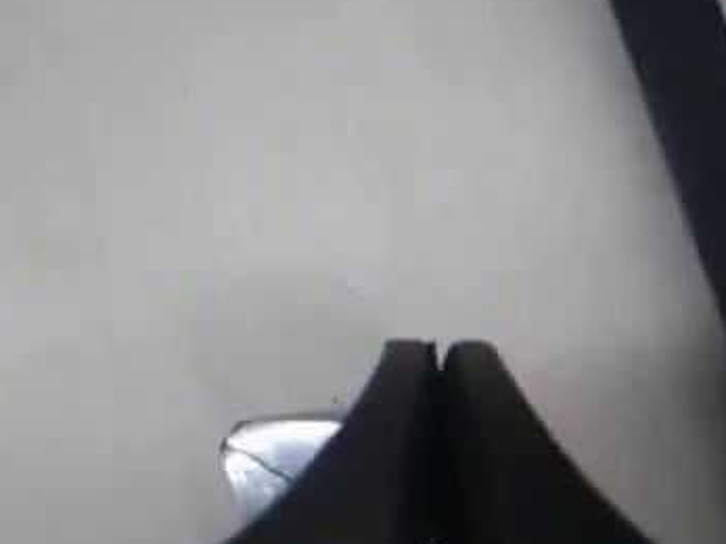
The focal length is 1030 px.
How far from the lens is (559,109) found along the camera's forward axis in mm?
174

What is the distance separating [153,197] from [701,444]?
0.103 metres

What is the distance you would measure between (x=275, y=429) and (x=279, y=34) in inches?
2.72

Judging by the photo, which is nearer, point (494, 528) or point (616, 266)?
point (494, 528)

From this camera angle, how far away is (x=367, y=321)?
0.179 metres

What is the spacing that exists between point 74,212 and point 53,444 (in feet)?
0.133

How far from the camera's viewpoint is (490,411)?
0.325ft

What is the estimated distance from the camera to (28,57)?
0.191 meters

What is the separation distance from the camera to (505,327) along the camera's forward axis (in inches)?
6.91

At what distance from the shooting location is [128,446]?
186 millimetres

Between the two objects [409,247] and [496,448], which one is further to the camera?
[409,247]

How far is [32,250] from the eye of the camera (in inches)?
7.47

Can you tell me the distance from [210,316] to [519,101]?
0.216 ft

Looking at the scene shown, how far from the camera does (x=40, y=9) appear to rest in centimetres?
19.0

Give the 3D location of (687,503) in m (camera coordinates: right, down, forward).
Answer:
(0.052, 0.037, 0.170)

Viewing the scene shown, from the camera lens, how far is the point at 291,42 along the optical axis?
0.182 meters

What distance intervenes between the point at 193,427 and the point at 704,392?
86 mm

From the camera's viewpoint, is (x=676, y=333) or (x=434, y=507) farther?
(x=676, y=333)

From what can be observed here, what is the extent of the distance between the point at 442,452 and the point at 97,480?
0.104 m

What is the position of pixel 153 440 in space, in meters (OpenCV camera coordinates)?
(-0.036, 0.029, 0.185)

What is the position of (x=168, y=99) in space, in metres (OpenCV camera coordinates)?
(-0.035, -0.031, 0.186)
